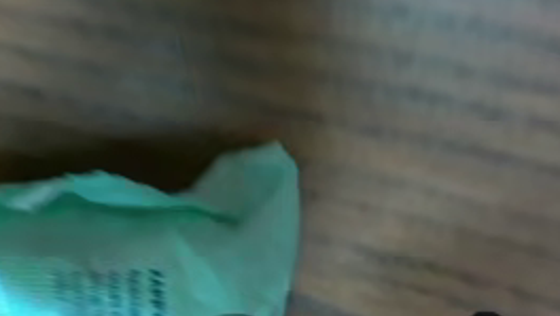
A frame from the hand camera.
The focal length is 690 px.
[INFO] depth of the spot at (221,102) (inches): 5
[INFO] distance the spot at (68,41) to the spot at (478,104) (inches): 3
[INFO] distance the spot at (531,236) to the spot at (39,234) (inches): 3
[INFO] the spot at (71,240) camera range (inches): 4
[INFO] the spot at (39,234) distance to camera (inches): 4
[INFO] depth to the spot at (181,88) (inches): 5
[INFO] camera-to-spot at (68,41) distance (inches): 5
[INFO] camera depth of the spot at (478,104) (inches): 5
